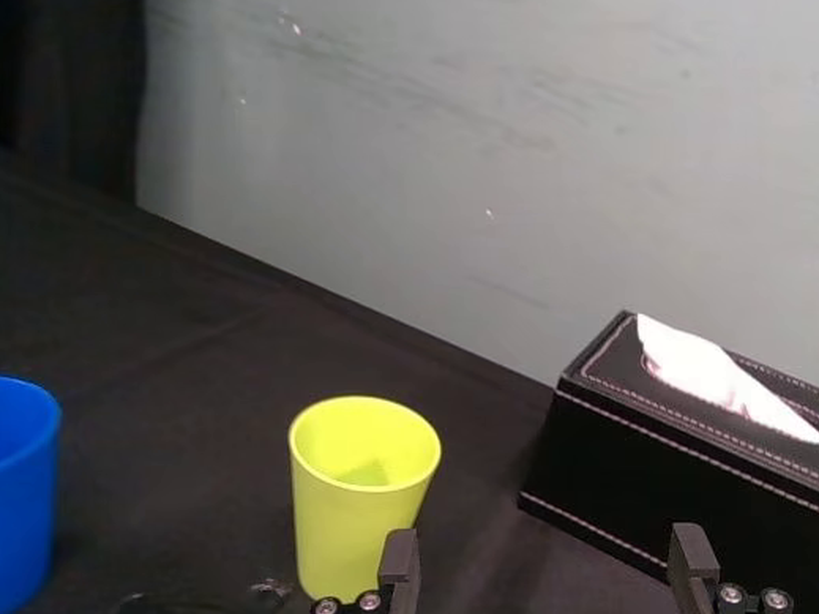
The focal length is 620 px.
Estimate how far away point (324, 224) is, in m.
0.870
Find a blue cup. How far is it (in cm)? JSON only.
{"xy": [27, 411], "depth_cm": 24.8}
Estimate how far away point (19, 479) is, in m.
0.217
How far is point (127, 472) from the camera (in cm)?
32.4
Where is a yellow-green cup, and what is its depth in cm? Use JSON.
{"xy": [366, 453], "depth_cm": 29.9}
